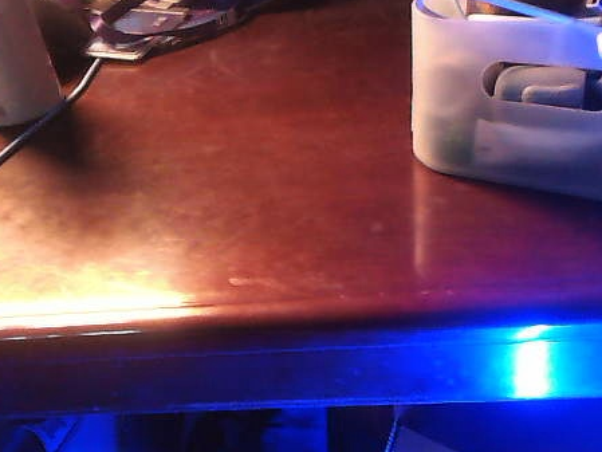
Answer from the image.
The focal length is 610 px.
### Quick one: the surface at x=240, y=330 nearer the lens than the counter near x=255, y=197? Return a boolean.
true

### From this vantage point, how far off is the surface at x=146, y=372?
approx. 27.9 centimeters

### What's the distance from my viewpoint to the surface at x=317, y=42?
approx. 52.4 centimeters

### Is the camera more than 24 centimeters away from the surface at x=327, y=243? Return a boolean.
true

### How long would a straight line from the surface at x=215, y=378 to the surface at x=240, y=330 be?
approx. 3.0 centimeters

